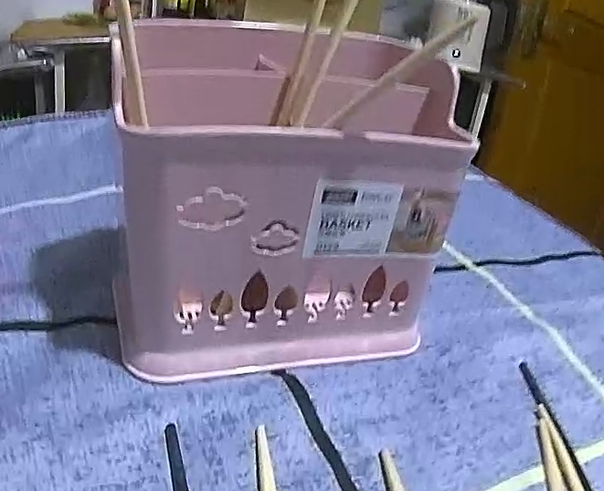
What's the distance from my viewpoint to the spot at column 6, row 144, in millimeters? Around 454 millimetres.
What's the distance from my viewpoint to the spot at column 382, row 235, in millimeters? Around 239 millimetres.
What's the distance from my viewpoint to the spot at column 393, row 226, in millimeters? Around 238 millimetres.
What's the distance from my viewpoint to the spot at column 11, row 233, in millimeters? Around 327 millimetres.
